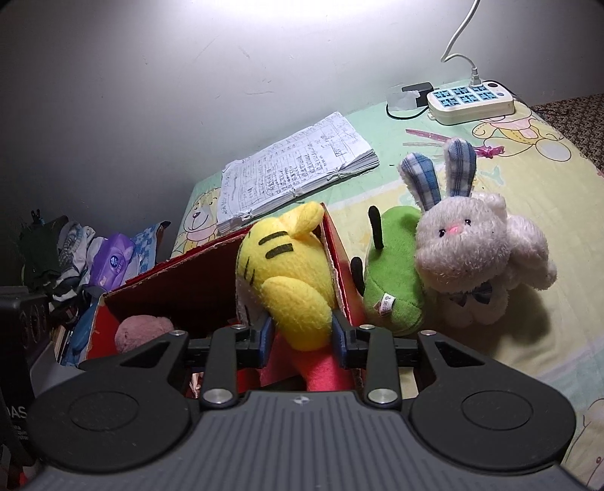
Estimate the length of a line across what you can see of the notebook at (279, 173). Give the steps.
Actual size ≈ 28.3 cm
Edge pixels: (218, 200), (363, 137)
Size in the image = √((363 − 218)² + (200 − 137)²) = 158 px
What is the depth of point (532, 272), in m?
0.17
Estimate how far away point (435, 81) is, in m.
0.50
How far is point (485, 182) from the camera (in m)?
0.32
